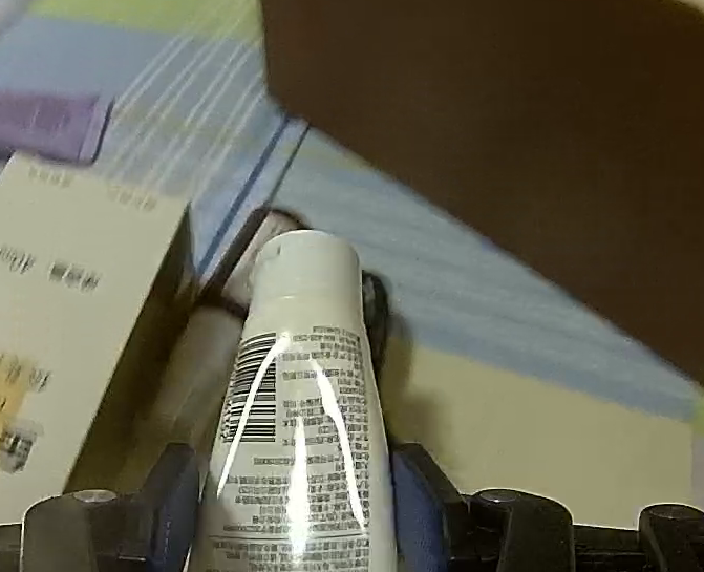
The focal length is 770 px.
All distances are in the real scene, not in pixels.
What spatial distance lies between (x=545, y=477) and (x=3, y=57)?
322mm

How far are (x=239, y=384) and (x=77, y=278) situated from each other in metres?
0.072

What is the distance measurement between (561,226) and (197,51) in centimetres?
20.6

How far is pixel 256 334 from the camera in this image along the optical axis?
156 millimetres

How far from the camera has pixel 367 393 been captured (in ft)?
0.476

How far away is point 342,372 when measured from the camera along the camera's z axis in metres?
0.147

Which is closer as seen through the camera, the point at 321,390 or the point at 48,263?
the point at 321,390

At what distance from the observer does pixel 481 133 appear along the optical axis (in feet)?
0.819

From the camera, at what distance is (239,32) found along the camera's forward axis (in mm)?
376

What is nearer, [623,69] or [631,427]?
[623,69]

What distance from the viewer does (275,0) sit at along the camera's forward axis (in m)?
0.287

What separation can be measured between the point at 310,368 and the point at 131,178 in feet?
0.606

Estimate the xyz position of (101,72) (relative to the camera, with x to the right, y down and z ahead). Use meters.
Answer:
(-0.119, -0.102, 0.352)

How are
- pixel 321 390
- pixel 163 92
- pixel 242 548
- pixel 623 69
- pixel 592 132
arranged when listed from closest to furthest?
pixel 242 548, pixel 321 390, pixel 623 69, pixel 592 132, pixel 163 92

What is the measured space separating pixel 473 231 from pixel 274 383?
0.153 metres

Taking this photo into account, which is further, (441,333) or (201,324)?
(441,333)

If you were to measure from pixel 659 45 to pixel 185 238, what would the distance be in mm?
139

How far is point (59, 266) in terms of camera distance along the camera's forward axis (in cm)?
19.7

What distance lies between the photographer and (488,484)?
21.7 cm

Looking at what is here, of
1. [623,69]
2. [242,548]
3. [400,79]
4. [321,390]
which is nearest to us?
[242,548]

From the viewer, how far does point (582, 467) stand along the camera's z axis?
221 mm

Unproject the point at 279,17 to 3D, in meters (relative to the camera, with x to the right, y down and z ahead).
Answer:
(-0.027, -0.104, 0.291)

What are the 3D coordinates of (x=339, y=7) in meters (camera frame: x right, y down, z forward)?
(-0.004, -0.097, 0.263)
